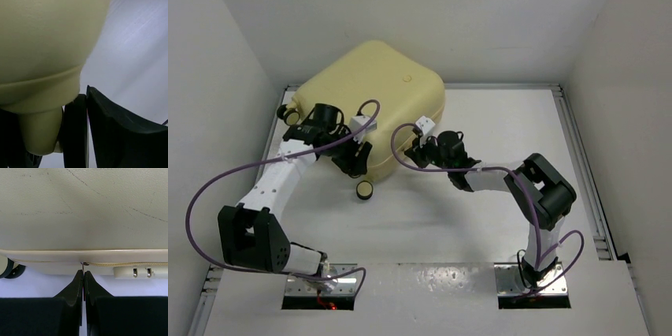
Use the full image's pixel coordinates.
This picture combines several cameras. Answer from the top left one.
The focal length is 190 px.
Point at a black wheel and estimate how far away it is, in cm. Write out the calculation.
Location: (76, 137)
Edge pixels: (62, 137), (87, 136)
Span in the image = √((87 − 62)² + (137 − 136)²) = 25 px
Real span ≈ 1.5 cm
Depth = focal length × real span ÷ span in the image = 190 × 1.5 ÷ 25 = 11.4 cm
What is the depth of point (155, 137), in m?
0.041
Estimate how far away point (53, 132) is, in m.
0.105
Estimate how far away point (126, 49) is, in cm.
30.2
